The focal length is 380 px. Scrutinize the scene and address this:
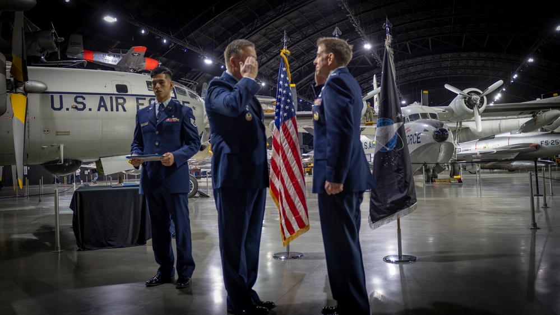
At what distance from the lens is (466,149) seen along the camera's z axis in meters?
25.5

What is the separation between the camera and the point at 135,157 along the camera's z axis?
313cm

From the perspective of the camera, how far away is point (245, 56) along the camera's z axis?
2.75 meters

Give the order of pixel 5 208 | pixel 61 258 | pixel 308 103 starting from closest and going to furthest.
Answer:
pixel 61 258 < pixel 5 208 < pixel 308 103

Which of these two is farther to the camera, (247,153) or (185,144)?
(185,144)

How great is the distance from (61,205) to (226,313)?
11546 millimetres

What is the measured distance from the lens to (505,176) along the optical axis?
2386 cm

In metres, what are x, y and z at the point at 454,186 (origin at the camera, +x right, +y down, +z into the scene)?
(7.11, 1.20, 15.30)

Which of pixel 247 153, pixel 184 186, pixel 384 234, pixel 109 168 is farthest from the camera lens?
pixel 109 168

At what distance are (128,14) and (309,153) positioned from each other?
750 inches

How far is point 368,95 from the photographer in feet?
57.1

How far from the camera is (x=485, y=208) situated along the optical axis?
8.28 metres

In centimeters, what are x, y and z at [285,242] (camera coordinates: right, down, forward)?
(5, 83, 368)

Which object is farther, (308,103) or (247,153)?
(308,103)

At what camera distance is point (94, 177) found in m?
28.1

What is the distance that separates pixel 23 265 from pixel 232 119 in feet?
11.0

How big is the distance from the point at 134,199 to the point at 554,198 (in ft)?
32.7

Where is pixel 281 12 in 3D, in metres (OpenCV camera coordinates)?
(0.07, -9.03, 23.47)

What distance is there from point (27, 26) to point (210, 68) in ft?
52.5

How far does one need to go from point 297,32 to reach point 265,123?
1498 centimetres

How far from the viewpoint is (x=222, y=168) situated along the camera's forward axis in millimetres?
2650

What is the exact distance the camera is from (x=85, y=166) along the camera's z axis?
92.8 feet

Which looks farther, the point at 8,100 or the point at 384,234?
the point at 8,100
